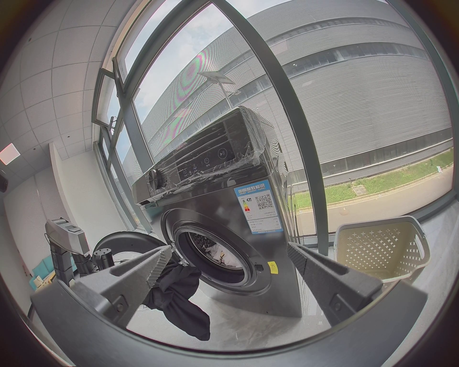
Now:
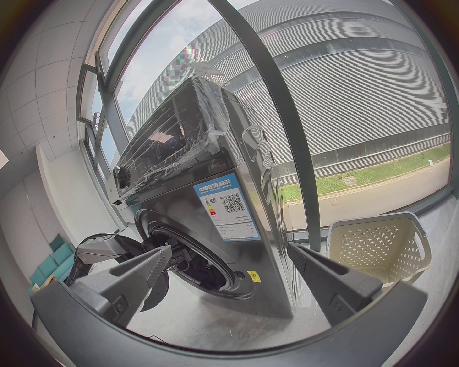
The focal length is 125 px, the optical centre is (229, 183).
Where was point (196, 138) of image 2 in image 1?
[244, 154]
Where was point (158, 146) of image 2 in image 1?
[207, 156]
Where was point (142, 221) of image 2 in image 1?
[170, 219]
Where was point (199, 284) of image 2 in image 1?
[215, 281]
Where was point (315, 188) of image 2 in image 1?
[324, 196]
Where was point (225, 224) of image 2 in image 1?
[256, 219]
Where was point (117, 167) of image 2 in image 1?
[154, 170]
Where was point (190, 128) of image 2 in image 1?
[239, 146]
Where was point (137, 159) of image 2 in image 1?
[181, 164]
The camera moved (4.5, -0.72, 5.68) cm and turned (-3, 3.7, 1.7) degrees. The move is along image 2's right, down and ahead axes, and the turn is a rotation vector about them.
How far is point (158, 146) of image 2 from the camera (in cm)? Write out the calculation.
Same point in image 1: (207, 156)
Lens distortion: too large to triangulate
Estimated depth ≈ 15.4 cm
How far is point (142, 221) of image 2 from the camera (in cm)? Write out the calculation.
Same point in image 1: (170, 219)
Lens distortion: too large to triangulate
Estimated depth ≈ 32.5 cm
